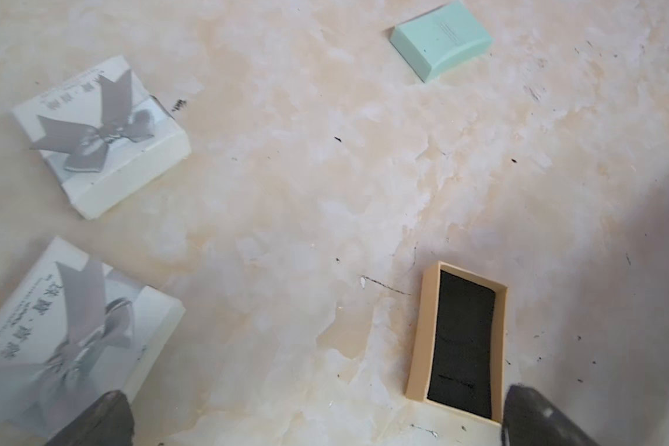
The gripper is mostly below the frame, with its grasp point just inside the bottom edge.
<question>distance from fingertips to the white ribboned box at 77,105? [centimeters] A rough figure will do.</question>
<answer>About 23 cm.</answer>
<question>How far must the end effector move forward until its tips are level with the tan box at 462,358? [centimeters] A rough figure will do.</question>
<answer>Roughly 11 cm ahead of the tips.</answer>
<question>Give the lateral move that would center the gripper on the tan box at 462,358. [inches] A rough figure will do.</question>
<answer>4 in to the right or so.</answer>
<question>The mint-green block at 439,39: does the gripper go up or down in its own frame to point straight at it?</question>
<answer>Shift up.</answer>
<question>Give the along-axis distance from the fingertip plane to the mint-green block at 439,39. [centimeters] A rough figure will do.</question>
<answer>Approx. 30 cm.</answer>
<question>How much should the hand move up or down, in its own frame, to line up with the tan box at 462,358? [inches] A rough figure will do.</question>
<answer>You'd move 4 in down.</answer>
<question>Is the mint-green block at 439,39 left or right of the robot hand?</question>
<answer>My answer: right.</answer>
